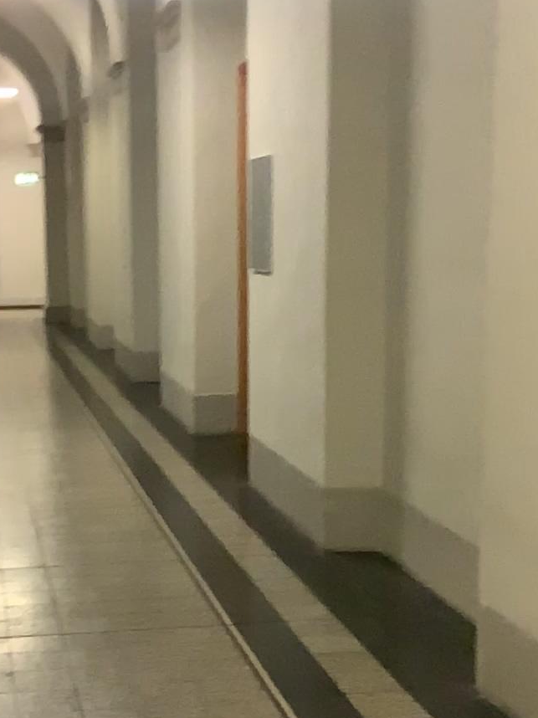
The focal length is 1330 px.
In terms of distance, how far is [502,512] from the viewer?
13.8ft

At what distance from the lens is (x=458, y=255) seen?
16.8 ft

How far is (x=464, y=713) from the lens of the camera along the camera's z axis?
403 centimetres

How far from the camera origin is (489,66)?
4.69 m

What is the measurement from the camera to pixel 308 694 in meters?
4.19

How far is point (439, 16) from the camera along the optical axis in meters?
5.00
